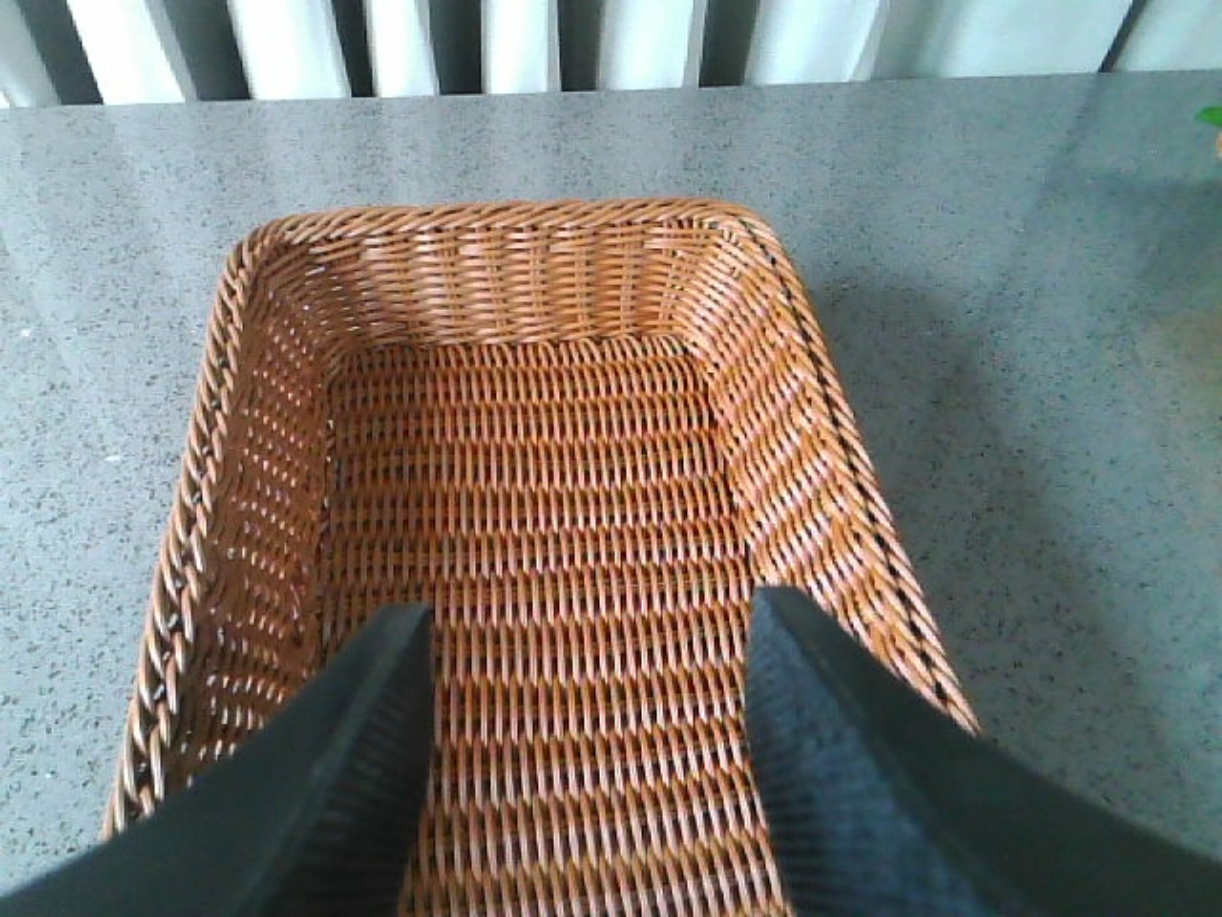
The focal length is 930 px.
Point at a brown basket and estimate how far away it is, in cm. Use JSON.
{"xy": [558, 425], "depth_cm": 42.0}
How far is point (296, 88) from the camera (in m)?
0.603
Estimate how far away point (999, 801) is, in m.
0.071
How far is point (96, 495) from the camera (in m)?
0.399
